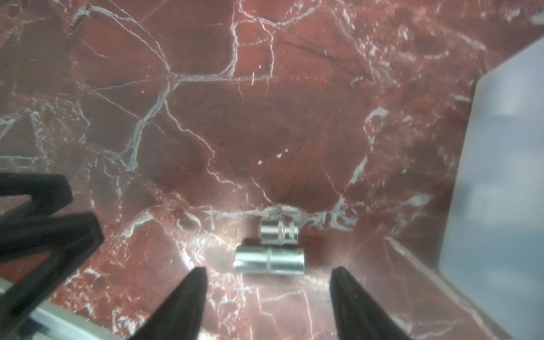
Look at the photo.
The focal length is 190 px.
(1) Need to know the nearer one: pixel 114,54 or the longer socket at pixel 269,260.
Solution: The longer socket at pixel 269,260 is the nearer one.
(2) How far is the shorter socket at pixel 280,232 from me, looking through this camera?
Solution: I'd say 13.3 cm.
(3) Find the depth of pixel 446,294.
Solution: Pixel 446,294 sits about 13.0 cm away.
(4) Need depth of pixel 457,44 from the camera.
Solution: The depth is 13.4 cm.
